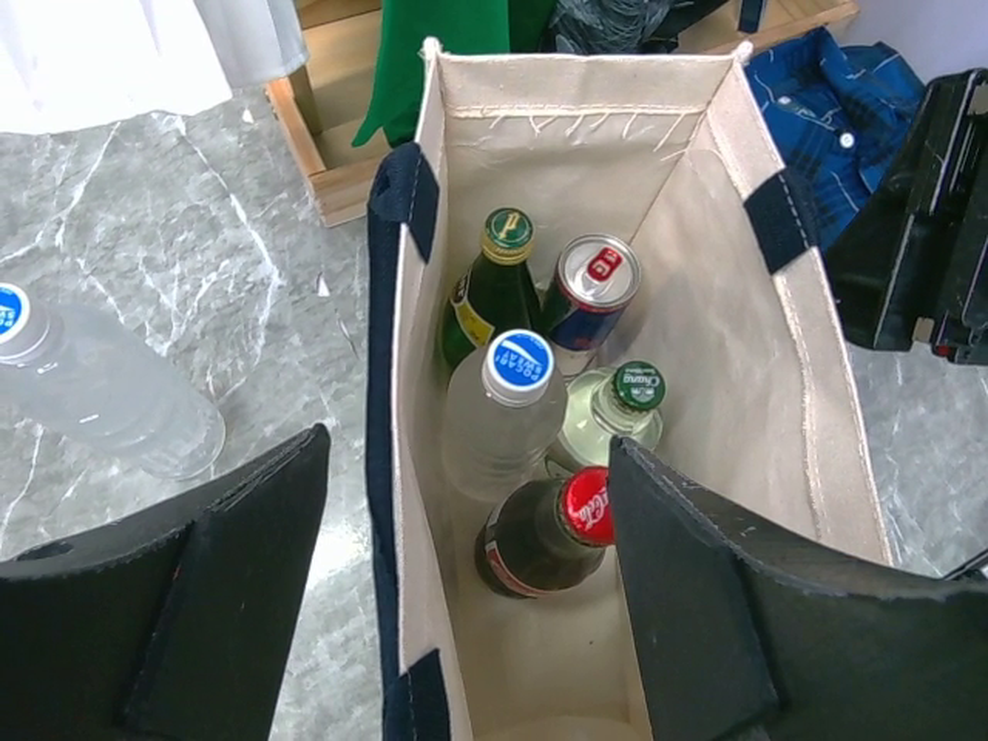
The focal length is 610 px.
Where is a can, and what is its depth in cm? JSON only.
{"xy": [598, 270], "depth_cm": 37.5}
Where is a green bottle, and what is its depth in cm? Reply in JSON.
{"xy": [491, 301], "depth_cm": 35.7}
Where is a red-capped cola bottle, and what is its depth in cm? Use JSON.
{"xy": [544, 541], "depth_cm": 24.6}
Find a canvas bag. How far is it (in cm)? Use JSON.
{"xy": [646, 150], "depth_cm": 31.0}
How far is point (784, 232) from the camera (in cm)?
25.0
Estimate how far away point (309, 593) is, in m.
0.417
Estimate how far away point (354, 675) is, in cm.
40.1
